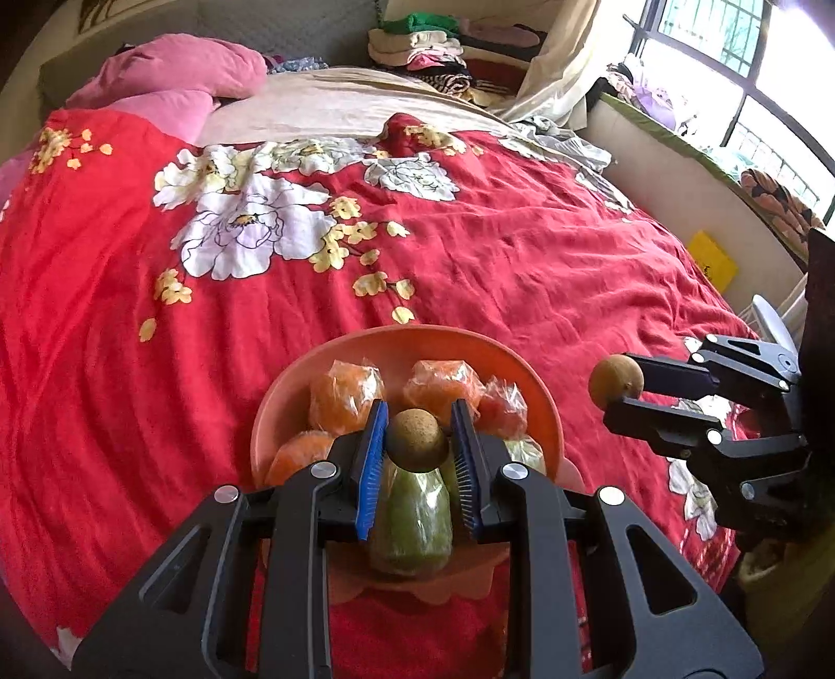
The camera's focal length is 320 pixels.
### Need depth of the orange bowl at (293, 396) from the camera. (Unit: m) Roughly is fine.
About 0.15m from the camera.

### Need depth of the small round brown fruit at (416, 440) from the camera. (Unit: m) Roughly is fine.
About 0.10m from the camera.

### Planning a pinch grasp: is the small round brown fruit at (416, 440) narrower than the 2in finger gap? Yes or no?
yes

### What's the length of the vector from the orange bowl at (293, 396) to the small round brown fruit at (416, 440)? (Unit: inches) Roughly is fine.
My estimate is 3in.

